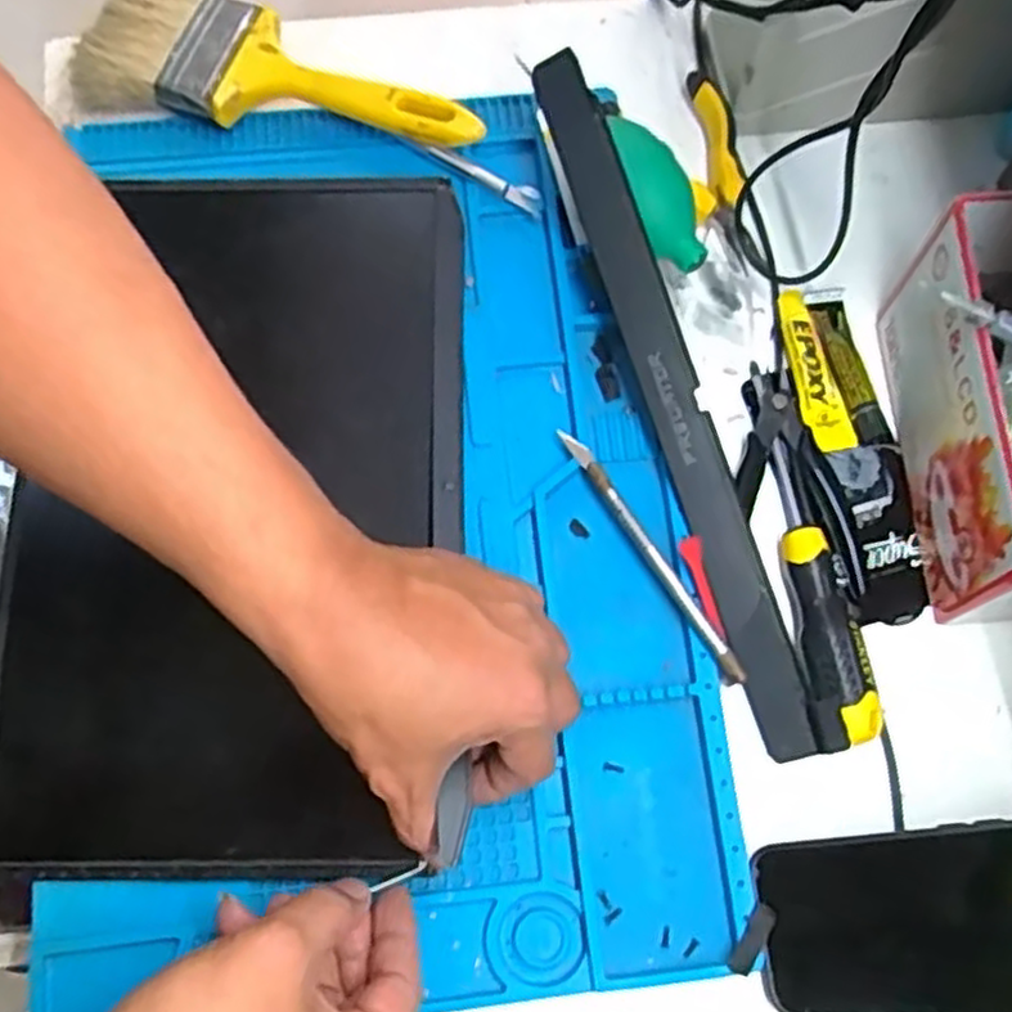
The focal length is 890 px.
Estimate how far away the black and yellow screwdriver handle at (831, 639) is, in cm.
42.4
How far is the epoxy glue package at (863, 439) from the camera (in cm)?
45.6
